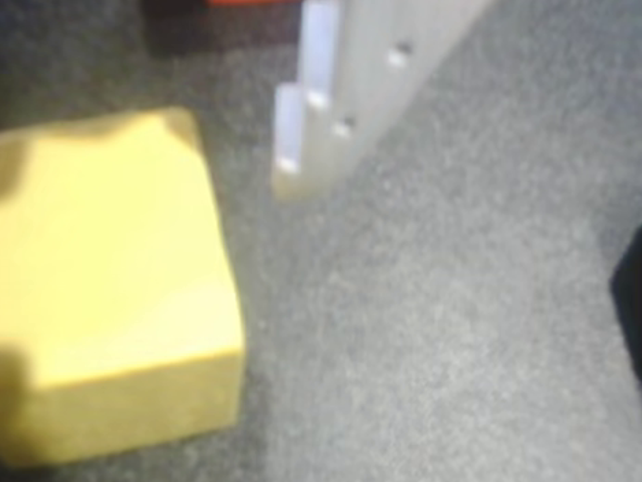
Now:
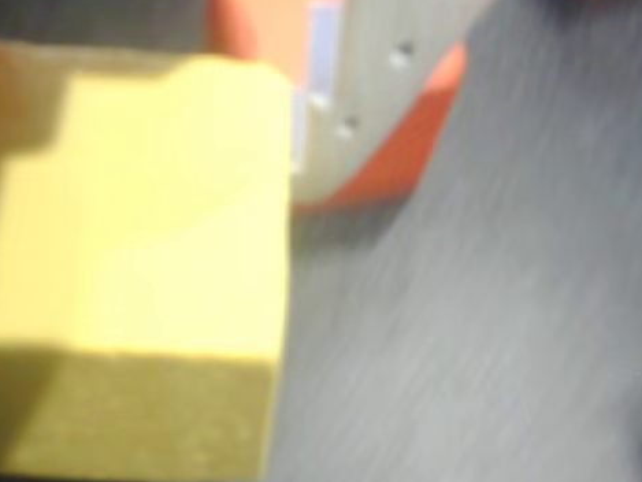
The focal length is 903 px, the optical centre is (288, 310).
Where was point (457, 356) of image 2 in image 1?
[423, 144]
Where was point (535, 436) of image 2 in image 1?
[498, 223]
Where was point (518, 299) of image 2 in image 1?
[488, 94]
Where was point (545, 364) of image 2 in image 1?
[512, 157]
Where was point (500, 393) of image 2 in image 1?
[464, 181]
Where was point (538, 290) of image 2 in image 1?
[510, 88]
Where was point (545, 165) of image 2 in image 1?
out of view
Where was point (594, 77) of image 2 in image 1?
out of view
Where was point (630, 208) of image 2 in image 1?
[610, 18]
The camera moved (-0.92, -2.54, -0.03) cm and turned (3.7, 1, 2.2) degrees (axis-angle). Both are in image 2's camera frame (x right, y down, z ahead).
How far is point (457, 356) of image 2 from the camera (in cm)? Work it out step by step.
In image 1: (423, 144)
Lens distortion: small
Without the rotation = (423, 144) rotated by (-3.7, -1, -2.2) degrees = (400, 199)
Disparity in y = 199 - 356 = -157 px
Pixels from centre = 199 - 310 = -111 px
Depth = (focal length * move down - pixels from centre * move ahead) / disparity = (903 * (-2.54) - (-111) * (-0.03)) / (-157) = (-2293.62 - 3.33) / (-157) = -2296.95 / (-157) = 14.6 cm
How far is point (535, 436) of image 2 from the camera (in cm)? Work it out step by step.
In image 1: (498, 223)
Lens distortion: small
Without the rotation = (498, 223) rotated by (-3.7, -1, -2.2) degrees = (478, 274)
Disparity in y = 274 - 436 = -162 px
Pixels from centre = 274 - 310 = -36 px
Depth = (focal length * move down - pixels from centre * move ahead) / disparity = (903 * (-2.54) - (-36) * (-0.03)) / (-162) = (-2293.62 - 1.08) / (-162) = -2294.7 / (-162) = 14.2 cm
